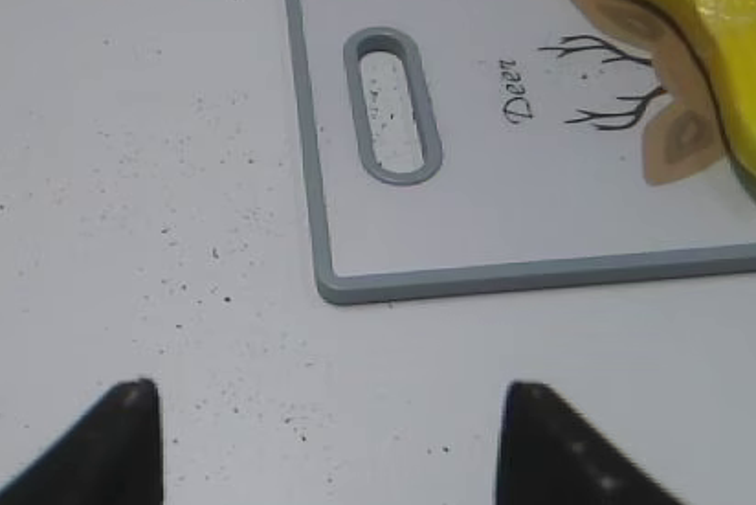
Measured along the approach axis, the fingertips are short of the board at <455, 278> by 25.7 cm.
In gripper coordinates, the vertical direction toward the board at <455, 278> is down.
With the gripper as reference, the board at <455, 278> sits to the right.
